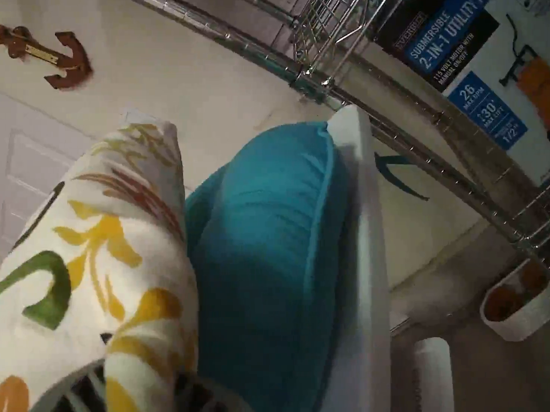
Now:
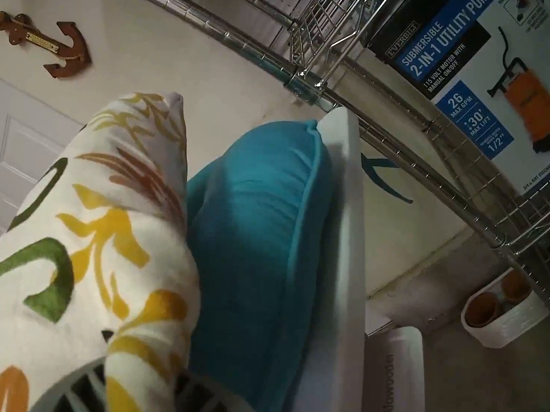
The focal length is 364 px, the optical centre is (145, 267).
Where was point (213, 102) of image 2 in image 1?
[217, 105]
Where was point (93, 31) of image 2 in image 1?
[92, 40]
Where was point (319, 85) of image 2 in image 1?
[326, 83]
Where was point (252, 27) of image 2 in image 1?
[253, 27]
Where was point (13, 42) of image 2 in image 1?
[12, 55]
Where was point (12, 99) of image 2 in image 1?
[16, 112]
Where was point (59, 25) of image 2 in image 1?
[58, 36]
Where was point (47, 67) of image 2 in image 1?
[48, 79]
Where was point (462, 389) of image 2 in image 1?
[484, 385]
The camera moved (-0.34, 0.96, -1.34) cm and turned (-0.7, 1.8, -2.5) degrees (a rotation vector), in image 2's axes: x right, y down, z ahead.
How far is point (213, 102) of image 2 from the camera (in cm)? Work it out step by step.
In image 1: (217, 105)
Lens distortion: small
Without the rotation = (217, 105) rotated by (0.7, -1.8, 2.5) degrees = (213, 104)
Disparity in y = 104 - 102 = 2 px, too small to triangulate
Depth by eye: about 94.8 cm
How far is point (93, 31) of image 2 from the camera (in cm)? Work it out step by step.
In image 1: (92, 40)
Lens distortion: too large to triangulate
Depth by eye: about 90.8 cm
